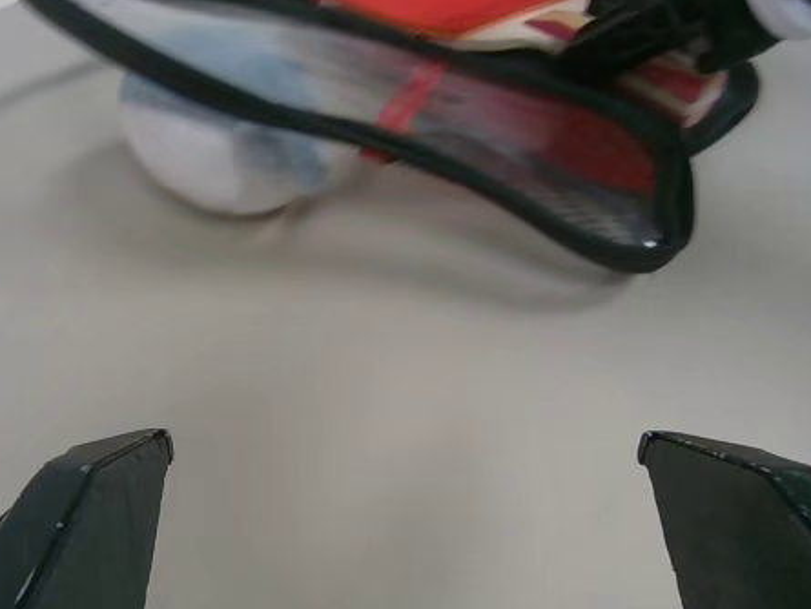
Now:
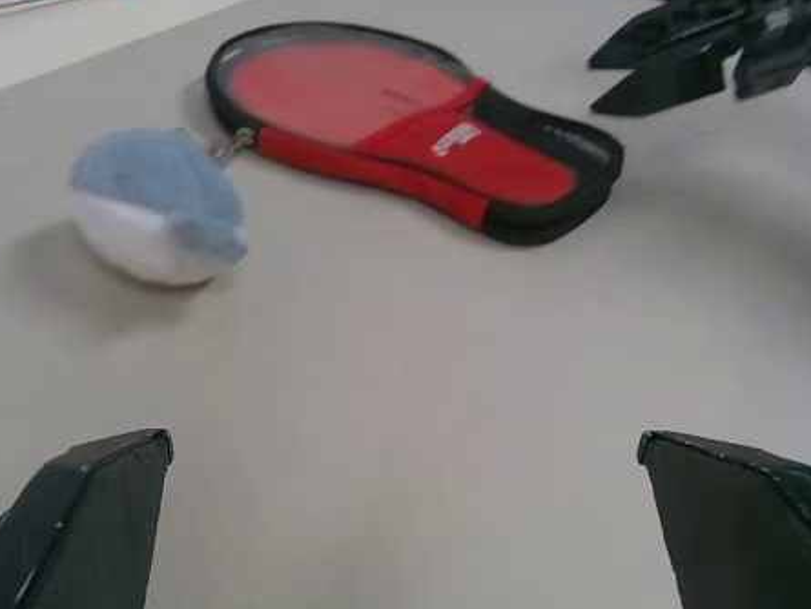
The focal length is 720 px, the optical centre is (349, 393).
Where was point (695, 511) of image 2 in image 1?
on the gripper
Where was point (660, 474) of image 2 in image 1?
on the gripper
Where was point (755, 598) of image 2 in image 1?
on the gripper
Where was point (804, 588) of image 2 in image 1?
on the gripper
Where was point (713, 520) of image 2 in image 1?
on the gripper
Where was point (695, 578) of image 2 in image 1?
on the gripper
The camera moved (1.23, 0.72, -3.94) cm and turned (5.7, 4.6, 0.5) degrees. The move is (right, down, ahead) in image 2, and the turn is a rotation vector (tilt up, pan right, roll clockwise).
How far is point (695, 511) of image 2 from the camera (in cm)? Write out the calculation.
Same point in image 1: it moves with the camera, so can't triangulate
Depth ≈ 8.9 cm
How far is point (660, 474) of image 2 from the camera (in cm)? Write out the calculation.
Same point in image 1: it moves with the camera, so can't triangulate
Depth ≈ 10.0 cm
